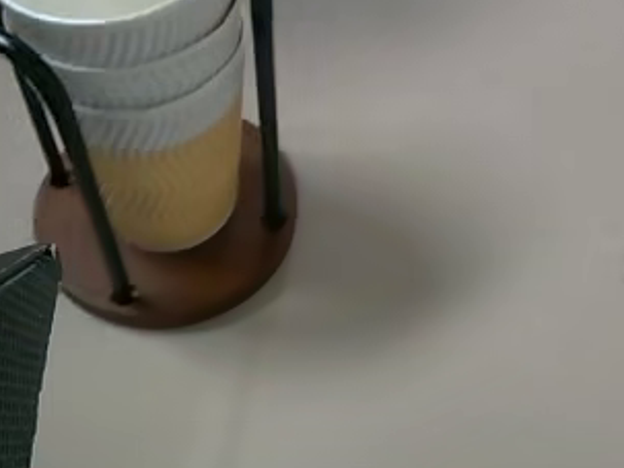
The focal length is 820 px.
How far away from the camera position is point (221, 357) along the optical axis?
28.3 centimetres

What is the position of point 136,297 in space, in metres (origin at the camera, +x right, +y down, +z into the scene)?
(-0.061, 0.022, 0.287)

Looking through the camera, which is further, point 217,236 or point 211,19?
point 217,236

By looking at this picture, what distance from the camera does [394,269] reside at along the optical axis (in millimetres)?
304

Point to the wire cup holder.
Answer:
(163, 271)

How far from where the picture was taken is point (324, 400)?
27.5 centimetres

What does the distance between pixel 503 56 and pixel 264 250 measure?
148 mm

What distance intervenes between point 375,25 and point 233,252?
141 millimetres

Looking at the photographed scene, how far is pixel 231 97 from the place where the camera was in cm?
25.0

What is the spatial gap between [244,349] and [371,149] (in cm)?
10.1

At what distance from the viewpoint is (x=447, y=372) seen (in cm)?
28.1

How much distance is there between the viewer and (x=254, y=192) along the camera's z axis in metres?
0.314

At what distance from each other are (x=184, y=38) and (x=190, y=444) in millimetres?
131

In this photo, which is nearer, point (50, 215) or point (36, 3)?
point (36, 3)

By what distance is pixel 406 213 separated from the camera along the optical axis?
31.7cm

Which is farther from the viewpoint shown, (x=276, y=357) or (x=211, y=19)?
(x=276, y=357)

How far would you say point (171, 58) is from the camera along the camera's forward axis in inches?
8.39

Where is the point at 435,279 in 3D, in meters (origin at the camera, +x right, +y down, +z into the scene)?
(0.045, 0.016, 0.302)
